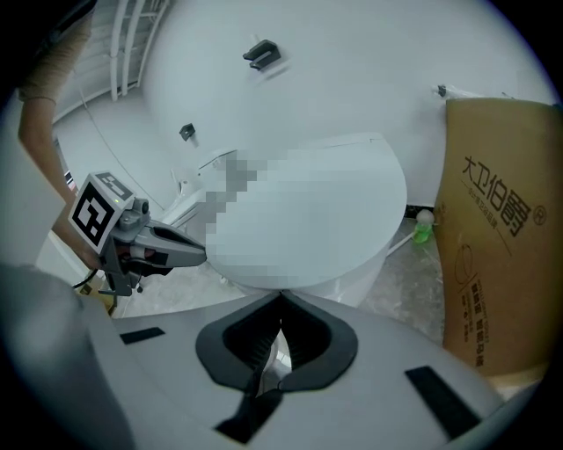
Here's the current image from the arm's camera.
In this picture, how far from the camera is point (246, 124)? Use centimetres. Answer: 79.1 centimetres
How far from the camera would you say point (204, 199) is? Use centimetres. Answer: 68.4 centimetres
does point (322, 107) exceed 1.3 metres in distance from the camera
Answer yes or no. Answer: no
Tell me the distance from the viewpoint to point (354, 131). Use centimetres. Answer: 53.8 centimetres
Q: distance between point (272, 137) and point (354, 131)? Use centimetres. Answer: 50.5 centimetres
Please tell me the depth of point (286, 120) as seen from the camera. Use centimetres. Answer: 66.4 centimetres
